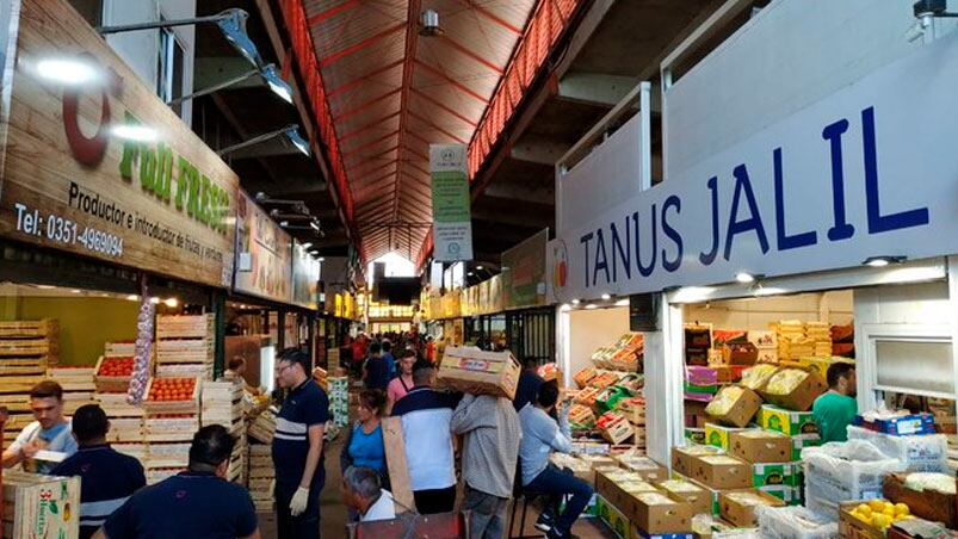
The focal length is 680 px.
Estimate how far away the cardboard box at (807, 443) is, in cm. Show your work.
Edge pixels: (792, 443), (822, 443)
Actual span ≈ 27.2 cm
Span in pixels = 822 − 792 = 30 px
Distance = focal length × actual span ÷ span in pixels = 680 × 27.2 ÷ 30 = 616.5 cm
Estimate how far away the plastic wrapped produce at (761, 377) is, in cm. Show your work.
Edge pixels: (742, 371), (777, 371)
Actual span ≈ 37.0 cm
Span in pixels = 777 − 742 = 35 px
Distance = focal length × actual span ÷ span in pixels = 680 × 37.0 ÷ 35 = 718.9 cm
